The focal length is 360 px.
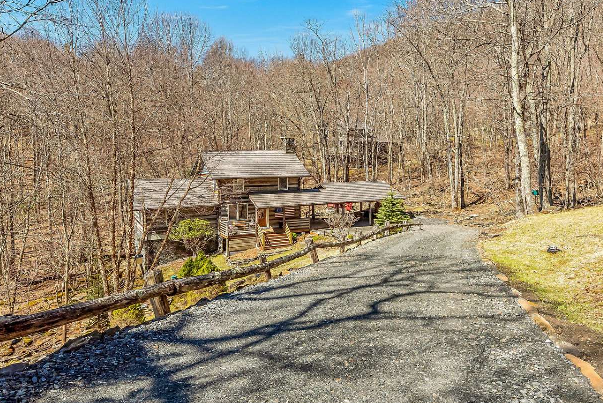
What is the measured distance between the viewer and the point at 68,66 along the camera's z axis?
1127cm

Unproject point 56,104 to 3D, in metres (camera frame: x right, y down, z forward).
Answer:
(-6.40, -2.55, 9.79)

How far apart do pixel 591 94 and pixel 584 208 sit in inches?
620

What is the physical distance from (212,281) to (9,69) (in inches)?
338

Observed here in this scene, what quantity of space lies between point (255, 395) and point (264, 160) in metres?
23.3

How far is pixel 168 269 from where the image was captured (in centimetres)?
1995

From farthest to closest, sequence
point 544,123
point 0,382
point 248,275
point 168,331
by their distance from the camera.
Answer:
point 544,123, point 248,275, point 168,331, point 0,382

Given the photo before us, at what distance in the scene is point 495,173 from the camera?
3264cm

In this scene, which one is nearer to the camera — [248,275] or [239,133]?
[248,275]

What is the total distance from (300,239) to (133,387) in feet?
64.3

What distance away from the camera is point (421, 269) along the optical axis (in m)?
9.24

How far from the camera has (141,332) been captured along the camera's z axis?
20.0ft

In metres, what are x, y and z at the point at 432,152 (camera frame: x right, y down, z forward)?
(14.94, -5.52, 39.80)

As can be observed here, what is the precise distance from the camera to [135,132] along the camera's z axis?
39.7ft

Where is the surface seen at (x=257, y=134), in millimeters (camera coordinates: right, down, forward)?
(-4991, -7827, 42004)

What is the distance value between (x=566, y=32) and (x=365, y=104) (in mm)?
19141

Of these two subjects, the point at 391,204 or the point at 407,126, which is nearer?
the point at 391,204

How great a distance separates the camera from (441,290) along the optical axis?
7.24 metres

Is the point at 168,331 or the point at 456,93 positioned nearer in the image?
the point at 168,331

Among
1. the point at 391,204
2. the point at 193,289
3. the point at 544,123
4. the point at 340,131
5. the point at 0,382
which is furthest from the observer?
the point at 340,131

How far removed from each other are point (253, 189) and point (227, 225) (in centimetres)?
348

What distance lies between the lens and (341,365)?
4.63 meters

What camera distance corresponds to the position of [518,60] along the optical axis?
14.8 m
